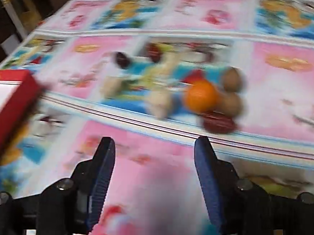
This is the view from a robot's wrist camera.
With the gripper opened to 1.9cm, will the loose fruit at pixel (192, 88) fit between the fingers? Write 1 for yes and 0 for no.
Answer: 0
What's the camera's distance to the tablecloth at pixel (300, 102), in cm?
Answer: 17.1cm
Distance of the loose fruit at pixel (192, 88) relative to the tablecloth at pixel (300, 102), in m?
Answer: 0.104m
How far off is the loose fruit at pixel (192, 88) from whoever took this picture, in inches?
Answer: 7.2in
